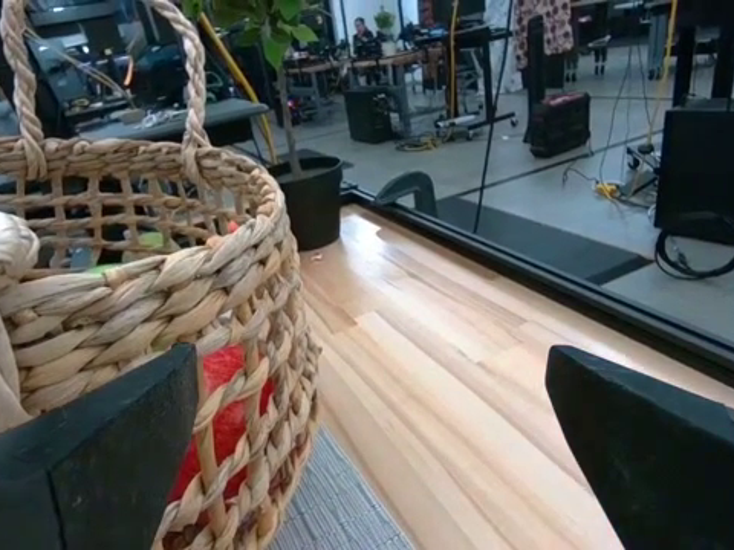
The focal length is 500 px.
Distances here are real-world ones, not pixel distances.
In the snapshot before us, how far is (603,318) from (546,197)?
3.306 metres

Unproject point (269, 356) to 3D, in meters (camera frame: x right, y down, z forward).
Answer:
(-0.033, 0.028, 0.167)

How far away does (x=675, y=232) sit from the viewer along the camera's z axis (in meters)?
2.563

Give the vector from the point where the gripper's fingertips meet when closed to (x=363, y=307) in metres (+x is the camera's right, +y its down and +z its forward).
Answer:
(-0.008, 0.012, 0.364)

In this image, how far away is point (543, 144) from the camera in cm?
447.1

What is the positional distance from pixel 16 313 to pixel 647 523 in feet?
0.428

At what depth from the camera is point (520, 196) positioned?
11.823 feet

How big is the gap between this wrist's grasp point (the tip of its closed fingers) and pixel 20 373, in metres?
0.084

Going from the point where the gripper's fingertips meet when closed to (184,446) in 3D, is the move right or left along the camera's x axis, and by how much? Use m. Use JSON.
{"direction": "left", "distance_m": 0.039}

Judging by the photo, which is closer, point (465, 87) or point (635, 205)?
point (635, 205)

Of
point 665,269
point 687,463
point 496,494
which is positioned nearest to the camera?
point 687,463

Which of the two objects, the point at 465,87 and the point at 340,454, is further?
the point at 465,87

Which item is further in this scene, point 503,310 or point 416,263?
point 416,263

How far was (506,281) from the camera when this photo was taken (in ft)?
1.571

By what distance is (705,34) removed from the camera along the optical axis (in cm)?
302.1

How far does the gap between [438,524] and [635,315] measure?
0.223m

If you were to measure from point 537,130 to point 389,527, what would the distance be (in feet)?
15.318

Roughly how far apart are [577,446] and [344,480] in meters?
0.210

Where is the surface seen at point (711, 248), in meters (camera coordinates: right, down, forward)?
(1.644, -0.128, 2.471)

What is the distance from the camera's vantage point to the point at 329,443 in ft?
1.024

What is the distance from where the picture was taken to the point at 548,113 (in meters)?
4.373

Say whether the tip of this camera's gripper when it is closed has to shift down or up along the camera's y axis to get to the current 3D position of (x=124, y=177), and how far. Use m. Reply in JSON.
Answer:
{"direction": "up", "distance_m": 0.083}

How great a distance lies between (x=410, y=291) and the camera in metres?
0.490

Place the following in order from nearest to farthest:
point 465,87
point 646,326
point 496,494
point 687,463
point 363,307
point 687,463 < point 496,494 < point 646,326 < point 363,307 < point 465,87

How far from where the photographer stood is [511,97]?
5792mm

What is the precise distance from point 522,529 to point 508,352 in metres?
0.152

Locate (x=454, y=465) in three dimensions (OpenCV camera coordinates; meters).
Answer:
(0.049, 0.108, 0.285)
